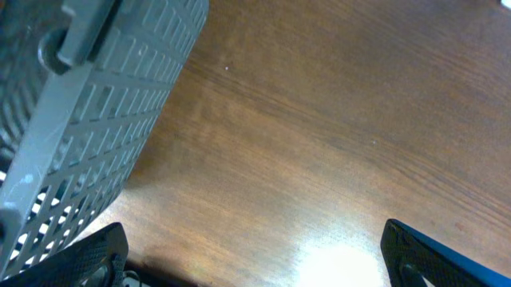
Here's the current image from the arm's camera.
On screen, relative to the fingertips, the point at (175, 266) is lower.
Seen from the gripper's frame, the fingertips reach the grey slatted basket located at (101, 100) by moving 4.3 inches to the left, 0.8 inches up and 4.1 inches forward.
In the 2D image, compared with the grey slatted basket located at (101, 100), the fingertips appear lower.
